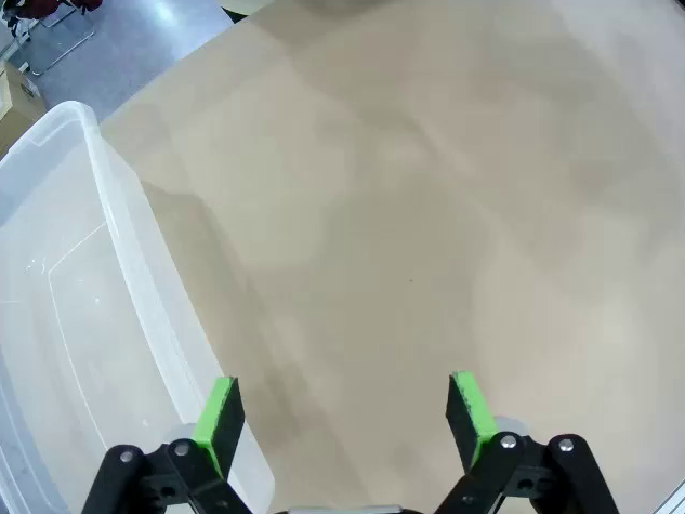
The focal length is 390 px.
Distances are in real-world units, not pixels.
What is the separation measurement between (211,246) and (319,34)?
0.21 metres

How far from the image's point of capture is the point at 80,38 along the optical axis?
1561mm

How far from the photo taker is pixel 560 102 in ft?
0.89

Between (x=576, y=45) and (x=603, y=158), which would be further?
(x=576, y=45)

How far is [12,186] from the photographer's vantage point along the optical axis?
0.758 ft

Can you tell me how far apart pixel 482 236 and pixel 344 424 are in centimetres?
15.9

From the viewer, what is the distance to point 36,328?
0.948ft

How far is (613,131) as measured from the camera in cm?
26.3

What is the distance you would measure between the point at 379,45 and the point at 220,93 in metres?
0.14

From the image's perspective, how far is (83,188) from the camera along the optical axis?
0.31 metres

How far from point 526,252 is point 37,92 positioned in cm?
226.3

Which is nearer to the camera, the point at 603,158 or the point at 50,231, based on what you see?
the point at 603,158

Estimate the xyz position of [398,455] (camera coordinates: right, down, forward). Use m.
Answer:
(0.038, 0.133, 0.238)

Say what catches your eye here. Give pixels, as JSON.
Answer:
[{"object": "clear tub", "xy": [129, 237]}]

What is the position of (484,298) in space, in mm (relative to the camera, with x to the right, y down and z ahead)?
(96, 28, 252)

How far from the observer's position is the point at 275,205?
28.1 centimetres

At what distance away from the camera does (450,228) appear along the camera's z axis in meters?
0.26

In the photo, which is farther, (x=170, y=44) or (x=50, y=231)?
(x=170, y=44)
